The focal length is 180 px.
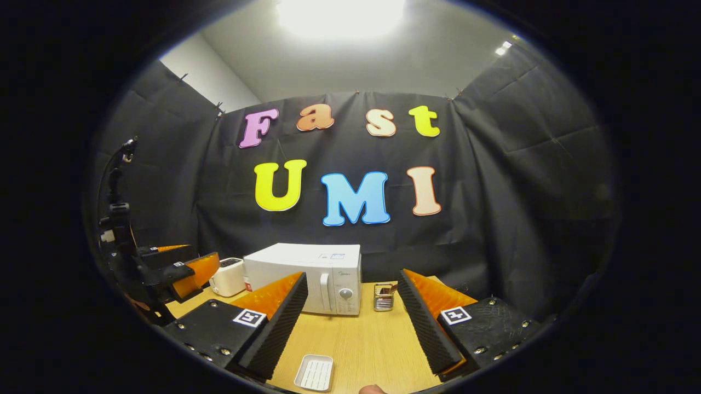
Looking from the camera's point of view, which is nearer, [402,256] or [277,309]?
[277,309]

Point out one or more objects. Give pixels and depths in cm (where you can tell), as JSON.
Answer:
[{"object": "toaster", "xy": [229, 276], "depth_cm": 53.1}, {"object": "small white tray", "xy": [314, 372]}, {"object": "door handle", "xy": [324, 291], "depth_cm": 48.3}, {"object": "round knob", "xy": [345, 293], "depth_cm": 49.3}, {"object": "wire basket", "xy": [383, 297]}]

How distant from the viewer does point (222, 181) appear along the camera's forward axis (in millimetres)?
891

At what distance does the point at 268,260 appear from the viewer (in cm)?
52.9

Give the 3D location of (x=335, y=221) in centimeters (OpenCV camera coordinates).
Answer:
(-8.3, 12.3, 89.6)

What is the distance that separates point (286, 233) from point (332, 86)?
2178 millimetres

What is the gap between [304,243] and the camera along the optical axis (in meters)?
0.887

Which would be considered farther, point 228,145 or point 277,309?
point 228,145

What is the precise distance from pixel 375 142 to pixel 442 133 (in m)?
0.460

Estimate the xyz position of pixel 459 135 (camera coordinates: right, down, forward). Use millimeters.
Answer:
(687, -475, 893)

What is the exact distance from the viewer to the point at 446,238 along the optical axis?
0.852 metres

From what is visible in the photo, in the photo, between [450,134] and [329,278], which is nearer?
[329,278]

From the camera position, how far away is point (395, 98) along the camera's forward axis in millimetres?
994

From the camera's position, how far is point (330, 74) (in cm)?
165.6

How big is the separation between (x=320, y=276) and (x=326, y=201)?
0.490m

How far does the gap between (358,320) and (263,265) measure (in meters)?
0.396

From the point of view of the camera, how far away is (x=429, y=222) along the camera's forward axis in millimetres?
877

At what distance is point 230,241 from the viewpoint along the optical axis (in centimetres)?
85.5
